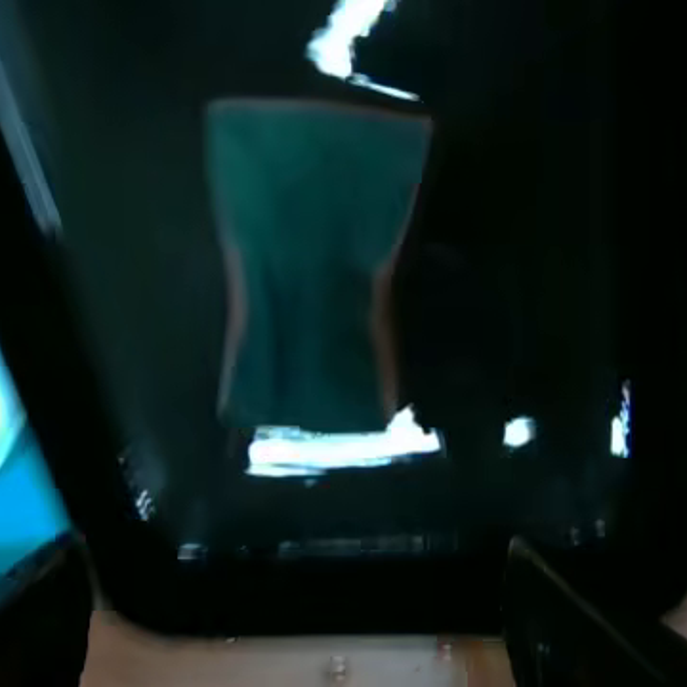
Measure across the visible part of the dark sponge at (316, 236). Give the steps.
Actual size ≈ 10.2 cm
Endpoints: (316, 102), (316, 430)
Apparent size = 430 - 102 = 328 px
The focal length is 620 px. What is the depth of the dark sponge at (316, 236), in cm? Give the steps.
Depth = focal length · actual size / apparent size = 620 · 10.2 / 328 = 19.3 cm
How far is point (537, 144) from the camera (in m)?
0.16
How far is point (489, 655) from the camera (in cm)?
24.7
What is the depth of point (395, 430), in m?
0.20
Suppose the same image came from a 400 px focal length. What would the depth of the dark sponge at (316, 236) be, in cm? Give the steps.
Depth = focal length · actual size / apparent size = 400 · 10.2 / 328 = 12.4 cm
